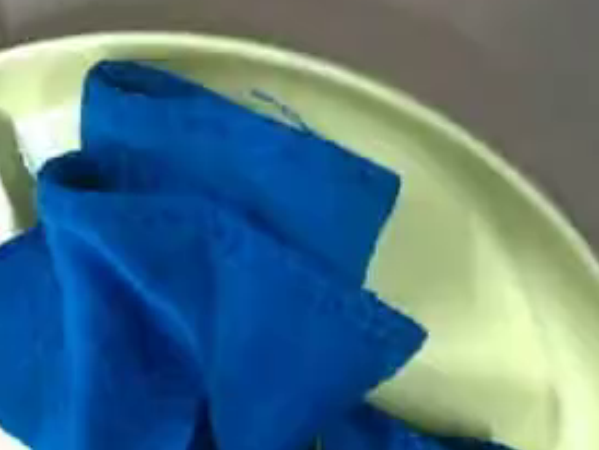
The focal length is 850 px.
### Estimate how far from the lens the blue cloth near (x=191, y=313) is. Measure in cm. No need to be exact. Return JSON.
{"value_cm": 14}

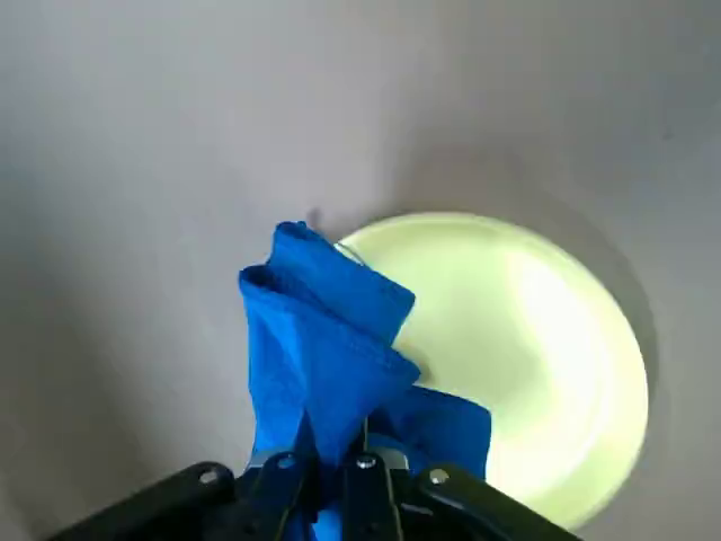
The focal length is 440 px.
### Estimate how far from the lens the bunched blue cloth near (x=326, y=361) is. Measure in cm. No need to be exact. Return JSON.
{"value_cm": 13}

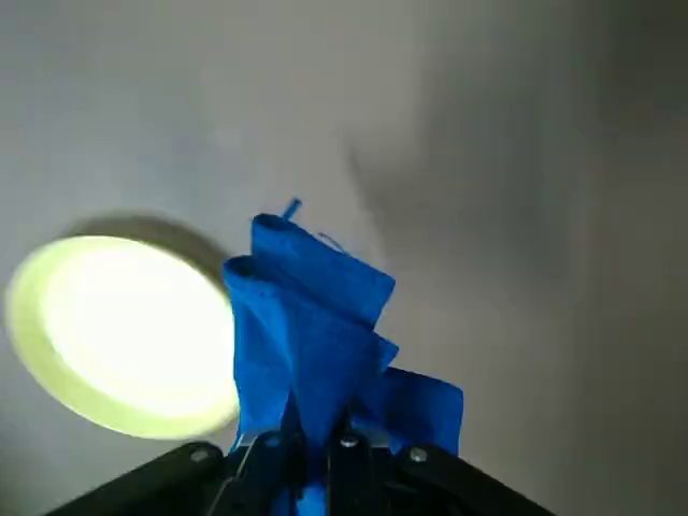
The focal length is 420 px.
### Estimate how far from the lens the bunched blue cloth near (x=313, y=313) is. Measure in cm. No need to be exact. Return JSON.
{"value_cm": 14}

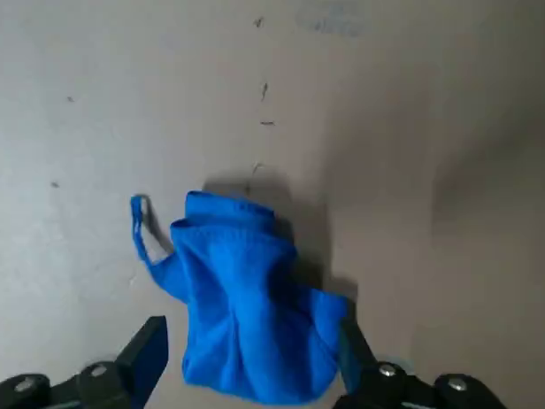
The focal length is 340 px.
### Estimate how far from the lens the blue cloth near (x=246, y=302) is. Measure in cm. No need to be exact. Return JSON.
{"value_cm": 20}

